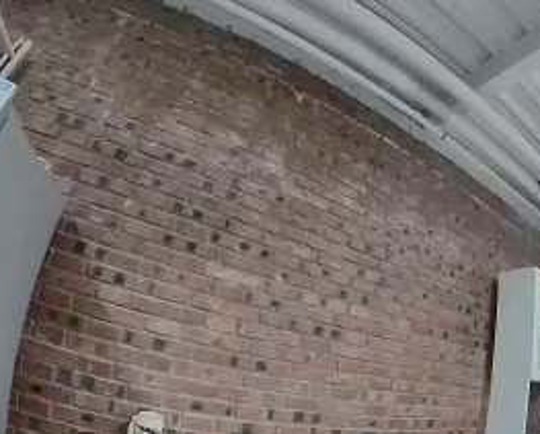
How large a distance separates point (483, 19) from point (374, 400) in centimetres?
187.9

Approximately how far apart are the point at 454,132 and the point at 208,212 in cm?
131.9

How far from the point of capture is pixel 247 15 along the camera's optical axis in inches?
50.55

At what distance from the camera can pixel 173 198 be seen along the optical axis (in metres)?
1.149

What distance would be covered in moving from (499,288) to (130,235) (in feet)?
5.981

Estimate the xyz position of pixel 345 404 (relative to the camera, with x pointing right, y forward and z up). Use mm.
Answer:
(265, 1061, -732)

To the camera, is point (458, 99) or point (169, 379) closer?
point (169, 379)

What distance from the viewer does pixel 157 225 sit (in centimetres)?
110.6

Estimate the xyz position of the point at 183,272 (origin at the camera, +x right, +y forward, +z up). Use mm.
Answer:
(-293, 1079, -177)

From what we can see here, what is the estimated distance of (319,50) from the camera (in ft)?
4.420

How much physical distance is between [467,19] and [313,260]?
4.569 ft

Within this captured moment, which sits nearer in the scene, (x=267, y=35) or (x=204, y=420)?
(x=204, y=420)

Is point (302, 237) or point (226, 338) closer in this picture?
point (226, 338)

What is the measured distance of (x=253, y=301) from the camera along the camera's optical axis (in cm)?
111.1

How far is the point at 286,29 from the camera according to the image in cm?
131.6

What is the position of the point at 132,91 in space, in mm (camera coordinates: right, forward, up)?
(-534, 1231, 481)

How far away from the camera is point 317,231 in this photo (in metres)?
1.269

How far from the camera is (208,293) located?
107.9 cm

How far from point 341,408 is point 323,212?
0.805m

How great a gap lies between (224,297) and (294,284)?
263 mm

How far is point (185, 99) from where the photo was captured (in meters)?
1.284
